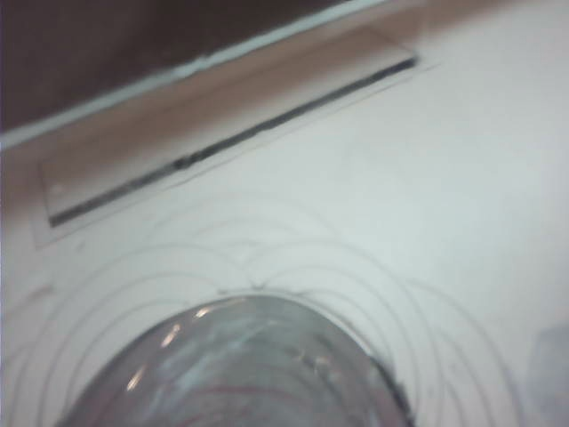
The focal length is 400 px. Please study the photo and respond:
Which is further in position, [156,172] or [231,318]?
[156,172]

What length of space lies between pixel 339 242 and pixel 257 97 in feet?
0.642

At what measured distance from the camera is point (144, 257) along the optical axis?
28.5 centimetres

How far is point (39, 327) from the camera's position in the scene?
25.9 cm

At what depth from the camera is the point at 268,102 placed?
390mm

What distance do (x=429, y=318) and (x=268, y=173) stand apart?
0.541ft

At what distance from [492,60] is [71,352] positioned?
1.391ft

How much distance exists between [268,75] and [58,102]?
20.5 centimetres

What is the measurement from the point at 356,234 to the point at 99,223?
19.7cm

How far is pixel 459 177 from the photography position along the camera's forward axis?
296 millimetres

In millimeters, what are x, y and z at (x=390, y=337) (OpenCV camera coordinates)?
(55, 68, 225)

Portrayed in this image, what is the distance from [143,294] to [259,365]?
3.75 inches

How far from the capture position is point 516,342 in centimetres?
21.5

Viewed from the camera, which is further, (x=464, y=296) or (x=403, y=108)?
(x=403, y=108)

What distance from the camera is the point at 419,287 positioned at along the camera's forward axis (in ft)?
0.796

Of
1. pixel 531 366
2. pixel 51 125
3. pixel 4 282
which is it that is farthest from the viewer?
pixel 51 125

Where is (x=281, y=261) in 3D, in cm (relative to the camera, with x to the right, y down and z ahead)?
(-0.7, 3.2, 26.8)

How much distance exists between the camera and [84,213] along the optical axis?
0.323 meters

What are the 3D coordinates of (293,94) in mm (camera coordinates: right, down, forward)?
(2, -117, 393)

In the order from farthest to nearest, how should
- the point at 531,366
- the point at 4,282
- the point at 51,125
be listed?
the point at 51,125, the point at 4,282, the point at 531,366

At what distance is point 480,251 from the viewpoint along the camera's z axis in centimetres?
25.3

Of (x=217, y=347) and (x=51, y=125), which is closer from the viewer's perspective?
(x=217, y=347)

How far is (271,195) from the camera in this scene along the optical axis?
30.9 cm
